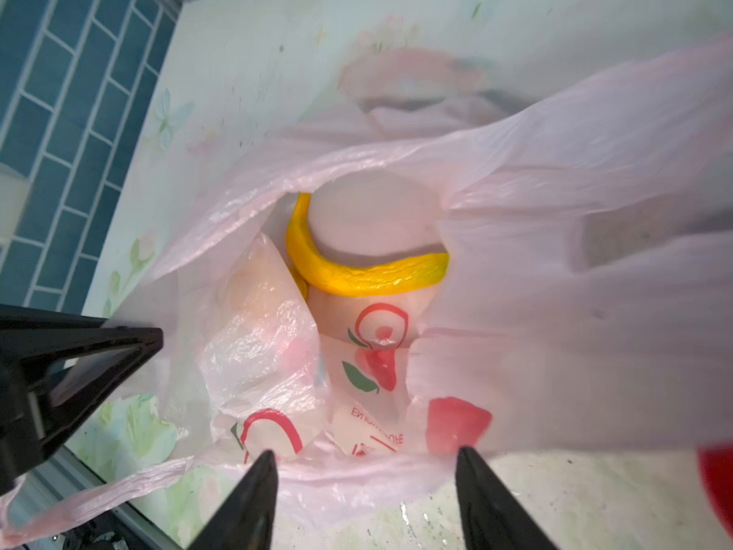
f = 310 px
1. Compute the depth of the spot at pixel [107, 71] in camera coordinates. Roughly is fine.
about 0.54 meters
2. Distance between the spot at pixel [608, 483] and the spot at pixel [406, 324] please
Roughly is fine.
about 0.17 meters
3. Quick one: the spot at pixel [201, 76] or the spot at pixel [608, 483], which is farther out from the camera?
the spot at pixel [201, 76]
